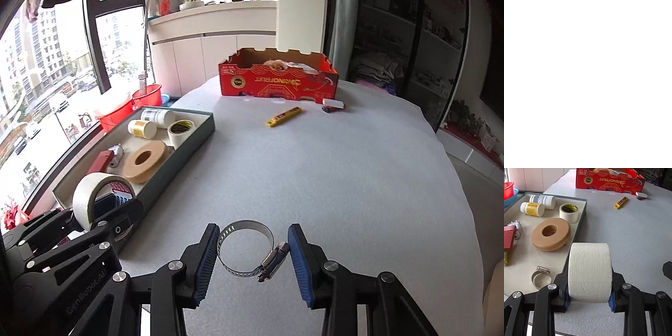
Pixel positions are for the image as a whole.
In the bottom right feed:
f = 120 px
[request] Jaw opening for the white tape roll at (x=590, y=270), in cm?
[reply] 3.0
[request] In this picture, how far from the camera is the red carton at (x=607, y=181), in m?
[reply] 0.440
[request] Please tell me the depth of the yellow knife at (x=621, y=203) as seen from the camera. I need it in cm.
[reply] 39.1
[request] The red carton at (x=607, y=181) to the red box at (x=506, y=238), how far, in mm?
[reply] 406
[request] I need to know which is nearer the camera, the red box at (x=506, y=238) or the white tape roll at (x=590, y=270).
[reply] white tape roll
